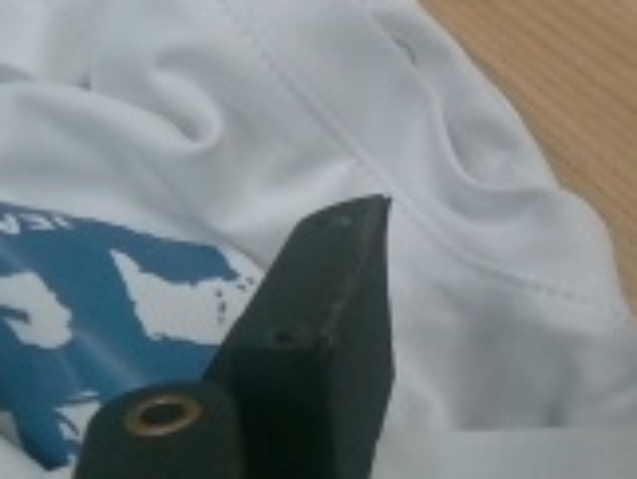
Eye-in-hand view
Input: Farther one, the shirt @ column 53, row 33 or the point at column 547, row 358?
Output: The shirt @ column 53, row 33 is the more distant one.
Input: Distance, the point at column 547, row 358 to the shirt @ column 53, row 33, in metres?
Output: approx 0.097 m
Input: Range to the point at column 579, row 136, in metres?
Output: About 0.143 m from the camera.
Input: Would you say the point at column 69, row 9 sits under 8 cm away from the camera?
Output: No.
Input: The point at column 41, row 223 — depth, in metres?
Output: That's 0.106 m.
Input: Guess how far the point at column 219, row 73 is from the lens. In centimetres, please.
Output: It's 12.2 cm away.
